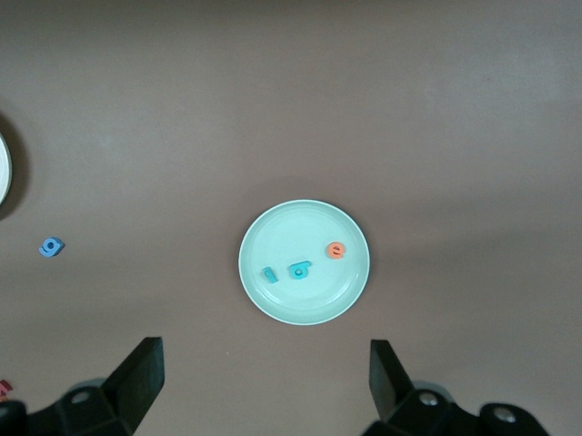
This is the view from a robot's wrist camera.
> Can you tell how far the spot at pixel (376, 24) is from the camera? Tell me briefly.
Close to 19.6 inches.
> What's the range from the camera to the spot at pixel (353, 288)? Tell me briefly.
21.6 inches from the camera.
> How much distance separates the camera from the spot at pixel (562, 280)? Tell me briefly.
About 21.9 inches from the camera.
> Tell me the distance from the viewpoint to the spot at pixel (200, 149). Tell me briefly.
Looks like 20.8 inches.
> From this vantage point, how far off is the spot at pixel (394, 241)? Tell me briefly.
Somewhere near 21.6 inches.
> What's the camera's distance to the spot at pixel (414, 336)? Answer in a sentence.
I'd estimate 22.7 inches.
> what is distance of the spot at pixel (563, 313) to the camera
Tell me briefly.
Roughly 22.3 inches.
